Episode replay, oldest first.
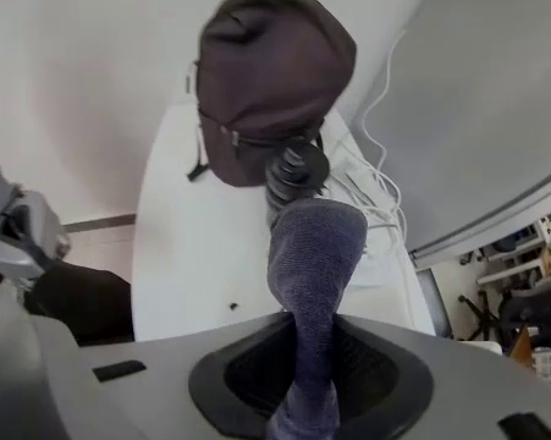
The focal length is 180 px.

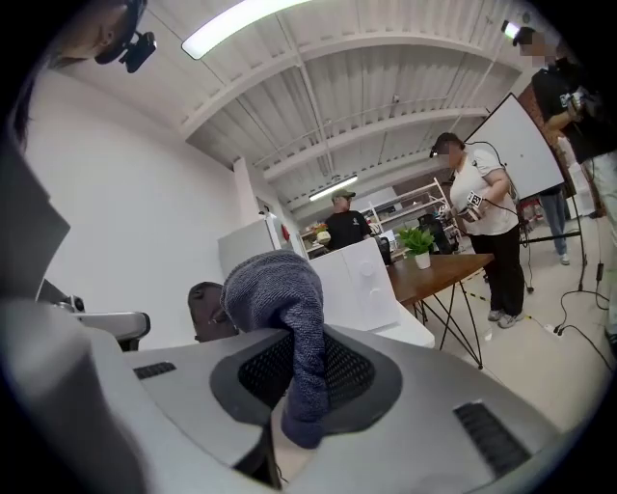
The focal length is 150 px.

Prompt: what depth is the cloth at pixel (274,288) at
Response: about 9.7 cm

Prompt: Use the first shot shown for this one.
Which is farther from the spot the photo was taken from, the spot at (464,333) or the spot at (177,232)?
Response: the spot at (464,333)

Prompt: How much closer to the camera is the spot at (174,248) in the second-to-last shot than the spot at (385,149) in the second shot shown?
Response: 245.1 cm

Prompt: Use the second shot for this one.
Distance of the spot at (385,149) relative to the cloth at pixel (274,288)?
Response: about 400.0 cm

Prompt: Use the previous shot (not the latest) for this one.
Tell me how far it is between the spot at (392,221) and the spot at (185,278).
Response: about 47.8 cm

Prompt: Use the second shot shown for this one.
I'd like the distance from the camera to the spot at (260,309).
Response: about 9.5 cm

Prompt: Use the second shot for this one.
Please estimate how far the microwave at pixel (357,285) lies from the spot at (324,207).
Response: about 388.5 cm

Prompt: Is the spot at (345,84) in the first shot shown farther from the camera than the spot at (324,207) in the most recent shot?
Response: no

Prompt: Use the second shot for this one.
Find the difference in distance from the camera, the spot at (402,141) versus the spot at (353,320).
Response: about 222.7 cm

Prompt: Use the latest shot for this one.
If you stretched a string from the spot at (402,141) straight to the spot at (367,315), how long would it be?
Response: about 399.4 cm

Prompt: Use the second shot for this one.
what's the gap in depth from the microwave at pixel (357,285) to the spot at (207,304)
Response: about 31.1 cm

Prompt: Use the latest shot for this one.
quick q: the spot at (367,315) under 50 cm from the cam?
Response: yes

